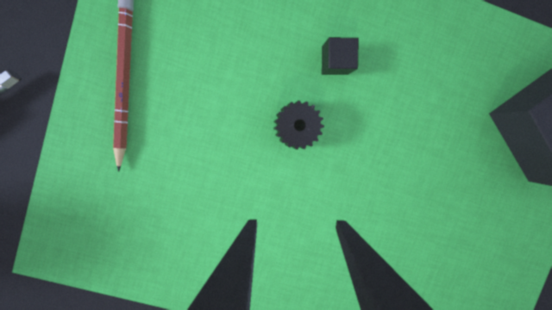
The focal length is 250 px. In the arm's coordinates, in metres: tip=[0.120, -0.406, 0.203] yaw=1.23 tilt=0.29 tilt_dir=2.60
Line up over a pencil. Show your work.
Pencil: at (122, 79)
Going straight down, the gripper lands at: (275, 172)
Error right in the image ≈ -0.114 m
Error up in the image ≈ 0.071 m
Image right, in the arm's axes = (cos(yaw), sin(yaw)) = (cos(1.23), sin(1.23)) = (0.334, 0.942)
Image up, in the arm's axes = (-sin(yaw), cos(yaw)) = (-0.942, 0.334)
Move = error right × image right + error up × image up = -0.114 × (0.334, 0.942) + 0.071 × (-0.942, 0.334) = (-0.105, -0.084) m
Goal = tip + move = (0.120, -0.406) + (-0.105, -0.084) = (0.015, -0.490) m
Length of the move = √((-0.105)² + (-0.084)²) = 0.134 m
Lined up before moving (within 0.02 m)? 0.134 ≥ 0.02, so no
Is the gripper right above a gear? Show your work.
Gear: at (308, 125)
Going straight down, the gripper lands at: (275, 172)
Error right in the image ≈ 0.022 m
Error up in the image ≈ 0.040 m
Image right, in the arm's axes = (cos(yaw), sin(yaw)) = (cos(1.23), sin(1.23)) = (0.334, 0.942)
Image up, in the arm's axes = (-sin(yaw), cos(yaw)) = (-0.942, 0.334)
Move = error right × image right + error up × image up = 0.022 × (0.334, 0.942) + 0.040 × (-0.942, 0.334) = (-0.030, 0.034) m
Goal = tip + move = (0.120, -0.406) + (-0.030, 0.034) = (0.090, -0.372) m
Length of the move = √((-0.030)² + 0.034²) = 0.045 m
Lined up (within 0.02 m)? 0.045 ≥ 0.02, so no
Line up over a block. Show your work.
Block: at (340, 55)
Going straight down, the gripper lands at: (275, 172)
Error right in the image ≈ 0.044 m
Error up in the image ≈ 0.090 m
Image right, in the arm's axes = (cos(yaw), sin(yaw)) = (cos(1.23), sin(1.23)) = (0.334, 0.942)
Image up, in the arm's axes = (-sin(yaw), cos(yaw)) = (-0.942, 0.334)
Move = error right × image right + error up × image up = 0.044 × (0.334, 0.942) + 0.090 × (-0.942, 0.334) = (-0.070, 0.072) m
Goal = tip + move = (0.120, -0.406) + (-0.070, 0.072) = (0.050, -0.334) m
Length of the move = √((-0.070)² + 0.072²) = 0.100 m
Lined up before moving (within 0.02 m)? 0.100 ≥ 0.02, so no
